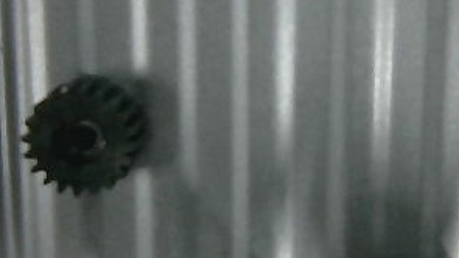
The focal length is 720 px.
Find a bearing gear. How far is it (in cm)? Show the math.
Pixel: (84, 137)
Edge pixels: (54, 182), (115, 85)
Size in the image = sqrt((115 - 54)^2 + (182 - 85)^2) = 115 px
Actual size: about 2.1 cm
Depth = focal length * actual size / size in the image = 720 * 2.1 / 115 = 13.1 cm
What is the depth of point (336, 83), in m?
0.15
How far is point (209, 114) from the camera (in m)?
0.15
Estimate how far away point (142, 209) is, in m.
0.15
